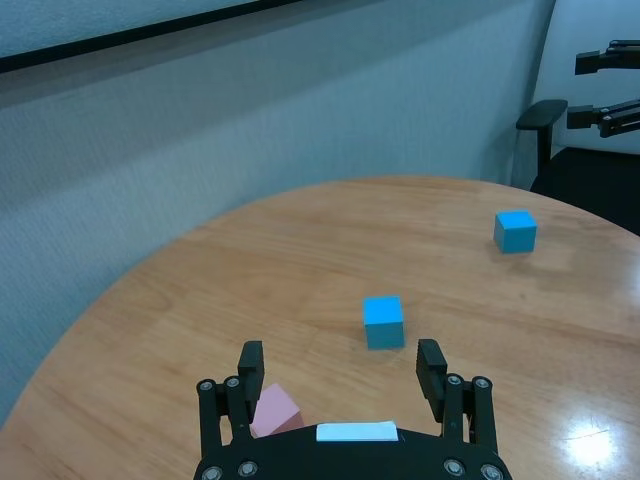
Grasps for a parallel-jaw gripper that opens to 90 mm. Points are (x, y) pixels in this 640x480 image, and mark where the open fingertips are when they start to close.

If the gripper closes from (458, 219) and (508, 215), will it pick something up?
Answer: No

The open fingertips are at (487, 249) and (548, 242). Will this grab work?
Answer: Yes

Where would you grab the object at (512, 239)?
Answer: [[486, 241], [541, 236]]

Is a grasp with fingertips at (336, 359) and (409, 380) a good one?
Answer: No

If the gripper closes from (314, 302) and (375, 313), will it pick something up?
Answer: No

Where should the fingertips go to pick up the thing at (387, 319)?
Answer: [[353, 331], [416, 326]]

